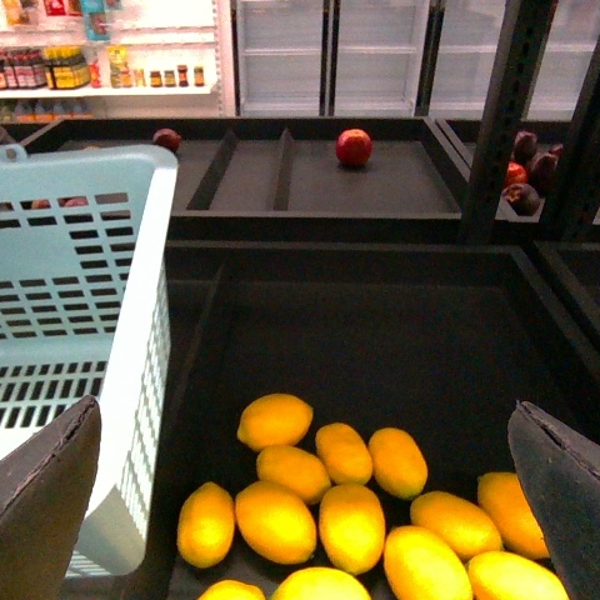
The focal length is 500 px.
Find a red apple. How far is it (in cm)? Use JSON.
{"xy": [354, 146], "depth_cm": 136.7}
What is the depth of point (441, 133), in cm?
144.9
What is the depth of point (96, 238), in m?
0.429
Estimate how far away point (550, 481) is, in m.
0.087
